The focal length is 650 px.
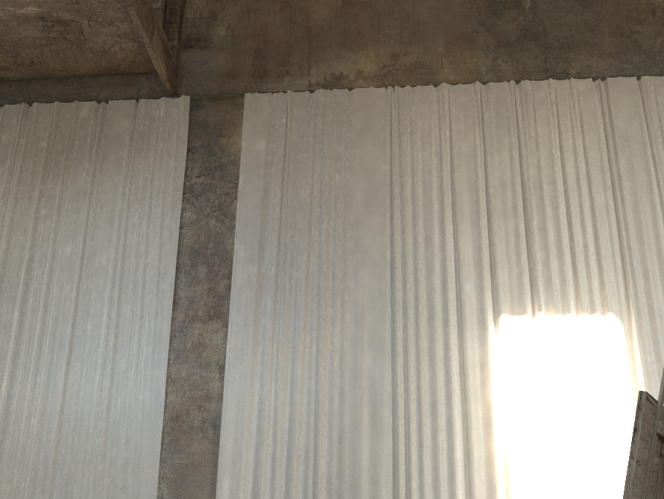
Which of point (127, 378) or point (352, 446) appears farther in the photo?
point (127, 378)

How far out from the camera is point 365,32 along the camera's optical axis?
41.4 ft

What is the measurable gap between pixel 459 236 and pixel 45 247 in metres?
6.80

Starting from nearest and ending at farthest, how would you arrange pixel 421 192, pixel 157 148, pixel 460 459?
1. pixel 460 459
2. pixel 421 192
3. pixel 157 148

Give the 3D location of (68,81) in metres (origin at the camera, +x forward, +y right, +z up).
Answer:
(12.70, -4.86, 3.06)

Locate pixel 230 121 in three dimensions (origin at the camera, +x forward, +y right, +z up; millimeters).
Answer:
(12024, -1789, 2229)

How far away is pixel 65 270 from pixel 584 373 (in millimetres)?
8320

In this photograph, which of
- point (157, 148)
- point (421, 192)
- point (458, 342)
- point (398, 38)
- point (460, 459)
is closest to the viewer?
point (460, 459)

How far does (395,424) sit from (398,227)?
317cm

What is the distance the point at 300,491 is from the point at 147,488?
2244mm

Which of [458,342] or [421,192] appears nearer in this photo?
[458,342]

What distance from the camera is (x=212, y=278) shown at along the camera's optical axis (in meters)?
10.7

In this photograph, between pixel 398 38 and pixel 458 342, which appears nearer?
pixel 458 342

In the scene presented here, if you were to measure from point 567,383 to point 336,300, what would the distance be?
3645 millimetres

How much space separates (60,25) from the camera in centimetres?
1163

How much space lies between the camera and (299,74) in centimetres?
1233

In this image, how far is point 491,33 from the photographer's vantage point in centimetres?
1237

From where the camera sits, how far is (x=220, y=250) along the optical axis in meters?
10.9

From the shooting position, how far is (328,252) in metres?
10.5

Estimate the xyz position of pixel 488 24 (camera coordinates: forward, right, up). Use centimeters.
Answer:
(1247, 281, 399)

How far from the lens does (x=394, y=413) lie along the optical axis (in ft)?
30.8

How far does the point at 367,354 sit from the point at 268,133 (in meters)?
4.32

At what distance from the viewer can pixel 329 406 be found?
373 inches
